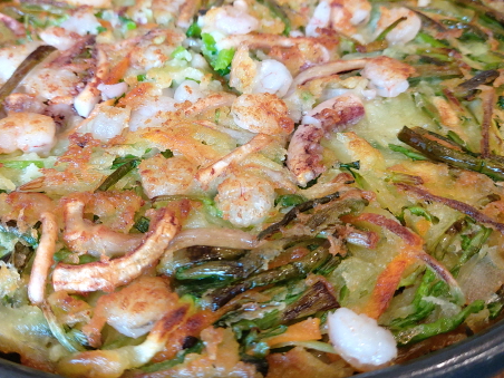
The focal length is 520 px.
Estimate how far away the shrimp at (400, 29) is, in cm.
23.0
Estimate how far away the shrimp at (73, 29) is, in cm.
23.9
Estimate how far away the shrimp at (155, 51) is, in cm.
20.7
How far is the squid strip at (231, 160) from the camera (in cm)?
15.8
